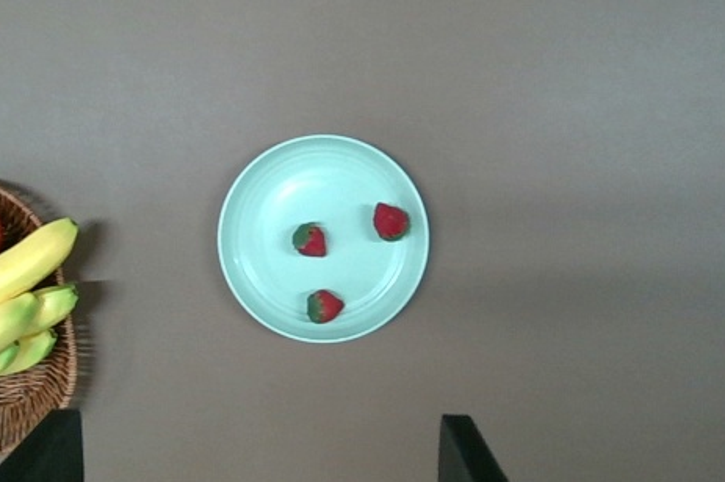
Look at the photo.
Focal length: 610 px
The mint-green plate at (329, 180) is roughly 19.9cm across.
The distance from the camera to the mint-green plate at (329, 180) is 58.7cm.
